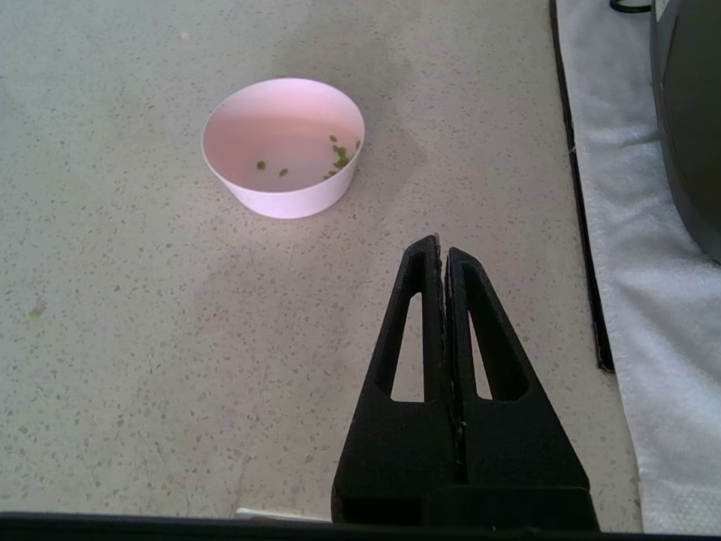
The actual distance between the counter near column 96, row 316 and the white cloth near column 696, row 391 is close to 394mm.
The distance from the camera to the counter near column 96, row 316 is 345mm.
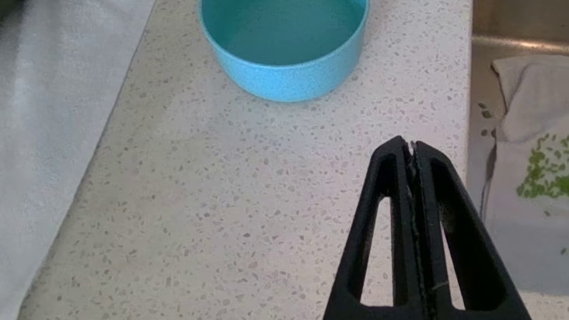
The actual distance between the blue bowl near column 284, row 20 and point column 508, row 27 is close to 398mm.
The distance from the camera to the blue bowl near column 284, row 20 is 388mm.
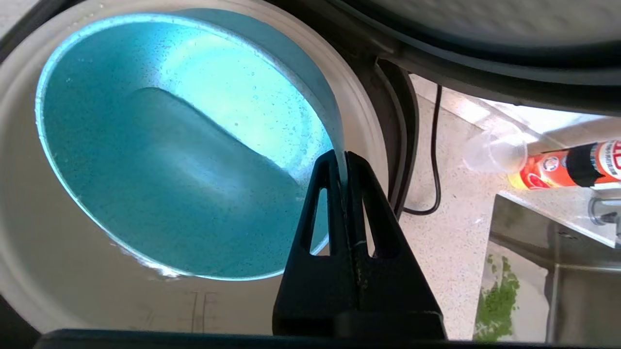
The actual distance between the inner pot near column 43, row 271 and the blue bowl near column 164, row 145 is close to 107mm.
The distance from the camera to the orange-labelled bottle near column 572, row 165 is 456mm.
